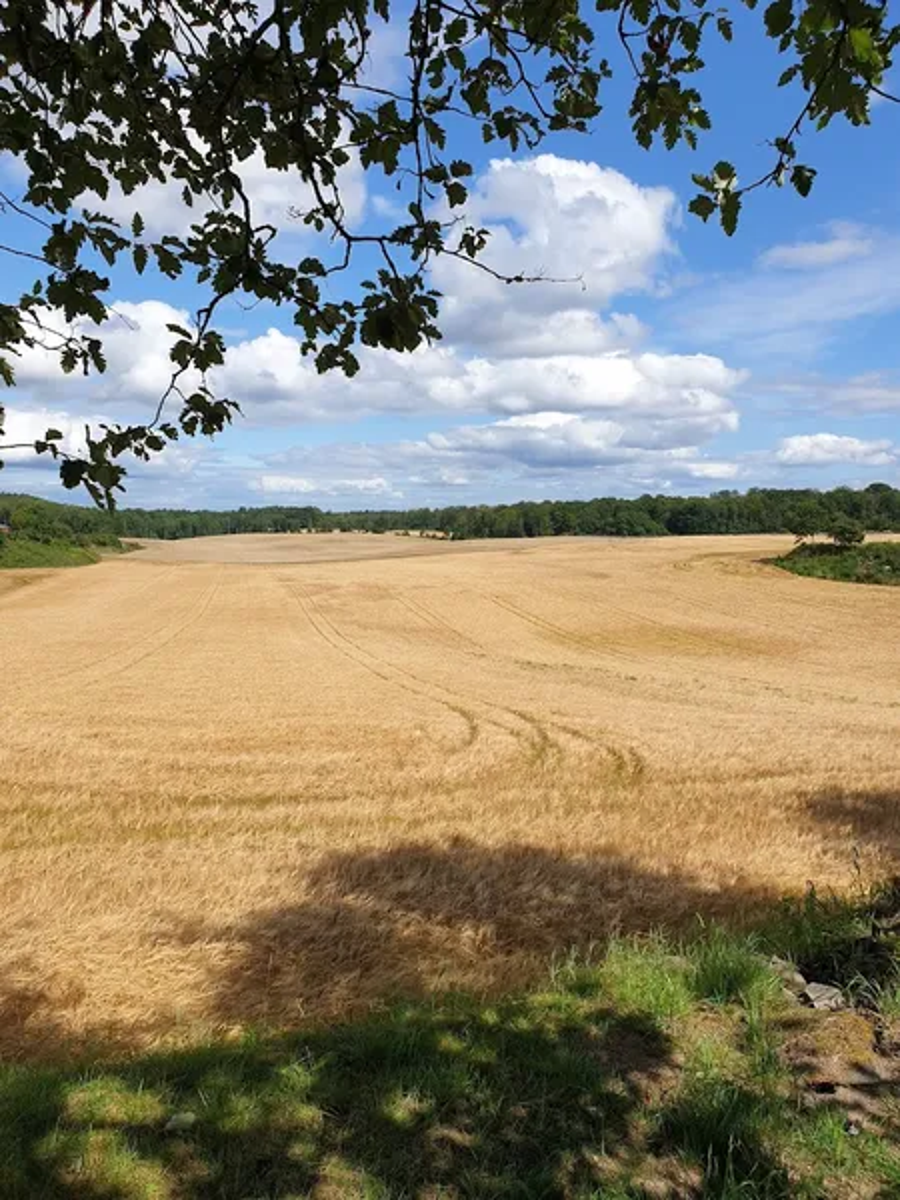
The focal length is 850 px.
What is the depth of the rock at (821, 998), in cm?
446.1
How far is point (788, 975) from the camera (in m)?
4.75
